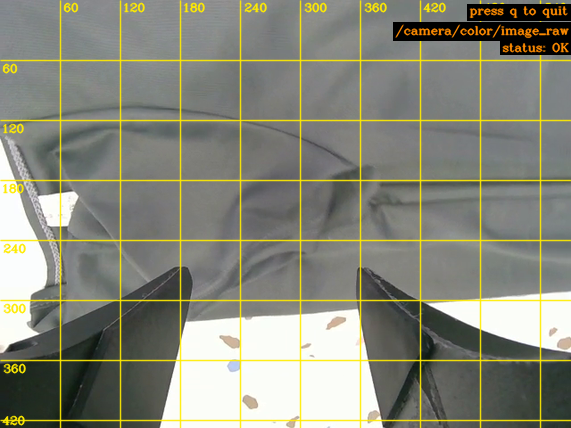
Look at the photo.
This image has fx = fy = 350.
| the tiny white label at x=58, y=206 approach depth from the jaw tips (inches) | 2.7 |
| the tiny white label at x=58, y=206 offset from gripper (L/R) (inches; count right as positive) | -5.4 |
